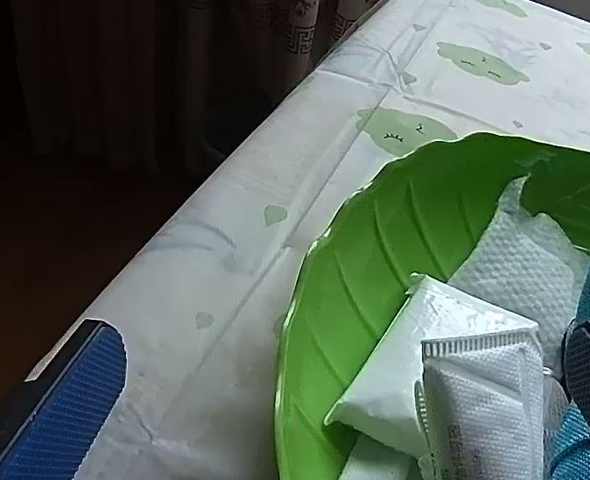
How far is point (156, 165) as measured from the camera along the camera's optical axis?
3.935 ft

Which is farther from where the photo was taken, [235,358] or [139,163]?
[139,163]

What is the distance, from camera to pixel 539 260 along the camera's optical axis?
0.721 ft

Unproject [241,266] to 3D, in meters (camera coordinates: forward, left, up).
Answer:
(0.229, 0.023, -0.012)

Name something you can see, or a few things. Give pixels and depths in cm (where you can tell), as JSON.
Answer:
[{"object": "green leaf-shaped bowl", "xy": [345, 251], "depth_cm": 19.6}, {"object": "white tissue packet", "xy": [416, 365]}]

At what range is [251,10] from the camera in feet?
2.80

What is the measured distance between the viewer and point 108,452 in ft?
0.56

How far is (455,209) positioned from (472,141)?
0.03m

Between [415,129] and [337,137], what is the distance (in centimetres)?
4.7

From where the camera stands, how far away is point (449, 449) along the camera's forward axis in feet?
0.41

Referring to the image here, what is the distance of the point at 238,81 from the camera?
3.264 ft

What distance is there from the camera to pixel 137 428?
17.7 cm

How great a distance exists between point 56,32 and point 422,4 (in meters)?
0.87

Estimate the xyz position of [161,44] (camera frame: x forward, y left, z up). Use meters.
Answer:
(0.993, 0.270, 0.377)

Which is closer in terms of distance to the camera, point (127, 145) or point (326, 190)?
point (326, 190)

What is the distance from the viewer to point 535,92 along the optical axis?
349 millimetres

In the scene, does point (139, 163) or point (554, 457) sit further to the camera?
point (139, 163)

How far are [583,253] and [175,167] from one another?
1.10 m
